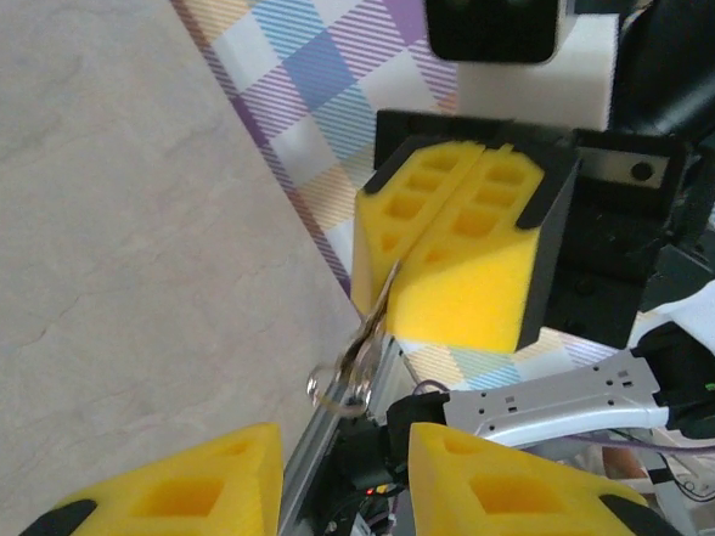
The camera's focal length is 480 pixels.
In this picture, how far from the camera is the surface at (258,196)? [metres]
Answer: Somewhere near 0.66 metres.
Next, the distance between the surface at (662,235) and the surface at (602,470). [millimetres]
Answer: It comes to 1498 millimetres.
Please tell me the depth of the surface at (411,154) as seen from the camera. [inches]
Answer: 6 inches, roughly.
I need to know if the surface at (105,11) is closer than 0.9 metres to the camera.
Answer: Yes.
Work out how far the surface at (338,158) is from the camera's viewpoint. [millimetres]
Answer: I'd estimate 766 millimetres.
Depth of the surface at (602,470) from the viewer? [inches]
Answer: Looks like 54 inches.
